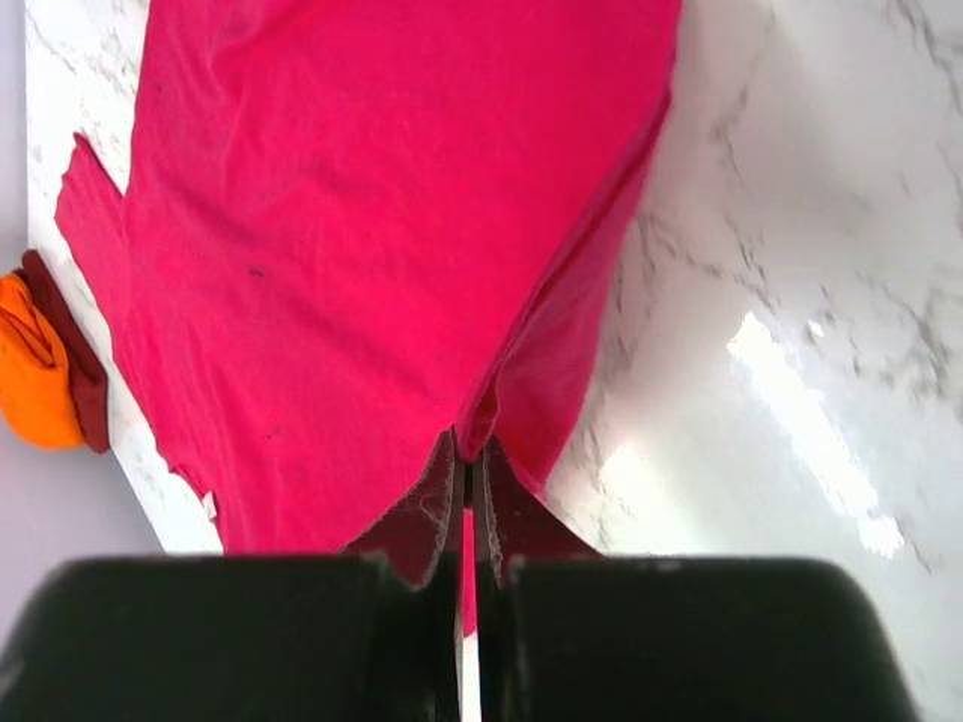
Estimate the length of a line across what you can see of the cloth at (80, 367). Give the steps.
Actual size ≈ 27.4 cm
Endpoints: (37, 253), (109, 444)
Size in the image = √((109 − 37)² + (444 − 253)²) = 204 px
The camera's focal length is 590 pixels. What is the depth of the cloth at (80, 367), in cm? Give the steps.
Depth = focal length × actual size ÷ size in the image = 590 × 27.4 ÷ 204 = 79.2 cm
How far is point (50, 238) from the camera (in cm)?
71.1
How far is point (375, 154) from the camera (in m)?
0.274
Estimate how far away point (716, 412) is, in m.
0.205
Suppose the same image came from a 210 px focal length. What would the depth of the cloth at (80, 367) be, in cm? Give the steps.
Depth = focal length × actual size ÷ size in the image = 210 × 27.4 ÷ 204 = 28.2 cm
